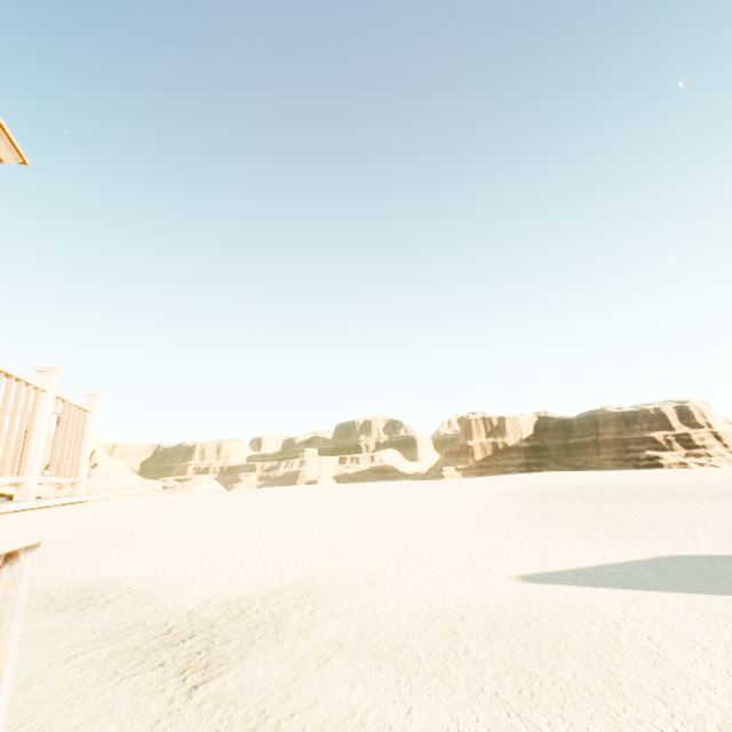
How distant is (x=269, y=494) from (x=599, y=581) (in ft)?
241

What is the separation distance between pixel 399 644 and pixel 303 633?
7.64ft

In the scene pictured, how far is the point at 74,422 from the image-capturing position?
3523mm

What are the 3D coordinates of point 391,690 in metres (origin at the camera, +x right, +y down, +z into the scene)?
(0.43, 5.36, 6.05)

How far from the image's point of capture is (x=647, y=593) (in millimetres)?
9547

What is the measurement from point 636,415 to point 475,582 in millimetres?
86434

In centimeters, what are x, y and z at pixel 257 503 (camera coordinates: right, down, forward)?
(-1516, 1933, 5134)

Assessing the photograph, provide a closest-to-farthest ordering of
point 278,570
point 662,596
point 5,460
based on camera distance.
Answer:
point 5,460, point 662,596, point 278,570

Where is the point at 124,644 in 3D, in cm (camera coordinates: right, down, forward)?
(-558, 643, 845)

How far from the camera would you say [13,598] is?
3.27 m

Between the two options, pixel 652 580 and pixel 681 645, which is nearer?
pixel 681 645

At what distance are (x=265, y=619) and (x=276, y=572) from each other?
4.81 m

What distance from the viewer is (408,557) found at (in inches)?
589

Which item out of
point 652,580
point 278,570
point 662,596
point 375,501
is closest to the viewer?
point 662,596

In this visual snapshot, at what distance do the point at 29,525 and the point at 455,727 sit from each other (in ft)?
19.3

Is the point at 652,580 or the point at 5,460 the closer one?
the point at 5,460

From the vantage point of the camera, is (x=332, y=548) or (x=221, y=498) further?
(x=221, y=498)

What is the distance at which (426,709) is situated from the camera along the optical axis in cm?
551

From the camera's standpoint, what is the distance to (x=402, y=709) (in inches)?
218

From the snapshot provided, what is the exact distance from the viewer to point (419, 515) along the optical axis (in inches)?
1104

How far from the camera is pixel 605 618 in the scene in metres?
8.23

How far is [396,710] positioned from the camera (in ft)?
18.1

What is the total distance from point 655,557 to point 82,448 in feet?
55.2
